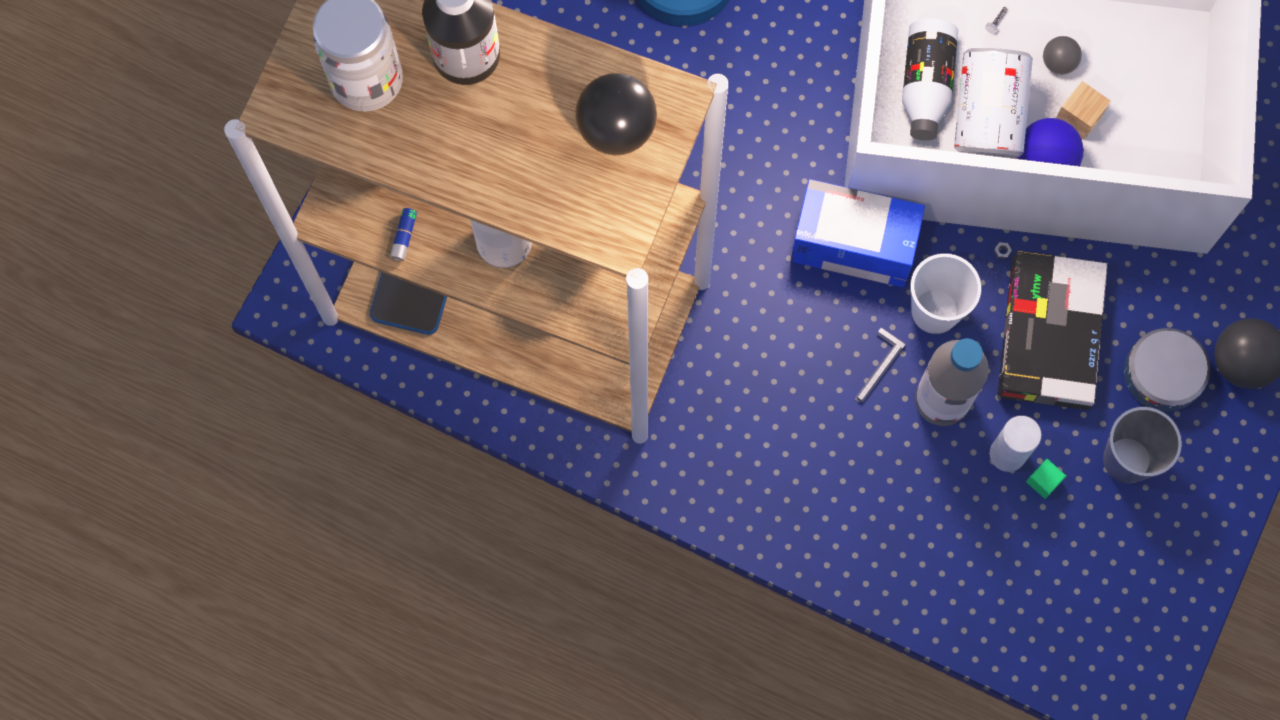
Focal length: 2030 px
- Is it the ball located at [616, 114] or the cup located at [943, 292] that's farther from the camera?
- It's the cup.
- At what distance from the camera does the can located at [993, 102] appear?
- It's roughly 7.0 feet from the lens.
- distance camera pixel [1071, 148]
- About 7.1 feet from the camera.
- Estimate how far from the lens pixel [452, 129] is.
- Looks like 5.5 feet.
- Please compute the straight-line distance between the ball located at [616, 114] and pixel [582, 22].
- It comes to 2.3 feet.
